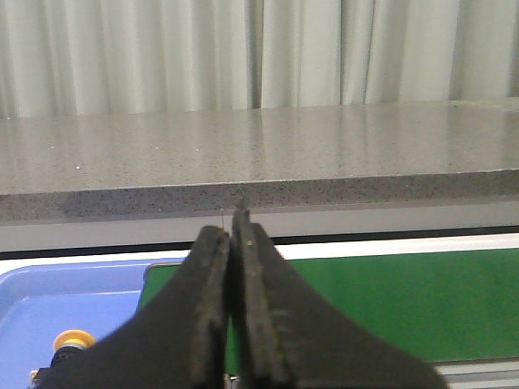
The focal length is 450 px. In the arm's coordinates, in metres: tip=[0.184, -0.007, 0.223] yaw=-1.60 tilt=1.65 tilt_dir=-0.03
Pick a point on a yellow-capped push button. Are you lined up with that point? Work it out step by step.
Yellow-capped push button: pixel (76, 340)
Spot straight below the gripper: below the picture
Error right in the picture ≈ -0.131 m
Error up in the picture ≈ 0.228 m
Picture right, in the arm's axes = (cos(yaw), sin(yaw)) = (cos(-1.60), sin(-1.60)) = (-0.029, -1.000)
Picture up, in the arm's axes = (-sin(yaw), cos(yaw)) = (1.000, -0.029)
Move = error right · picture right + error up · picture up = -0.131 · (-0.029, -1.000) + 0.228 · (1.000, -0.029) = (0.232, 0.124) m
Goal = tip + move = (0.184, -0.007) + (0.232, 0.124) = (0.416, 0.117) m
Length of the move = √(0.232² + 0.124²) = 0.263 m
Lined up (within 0.02 m)? 0.263 ≥ 0.02, so no
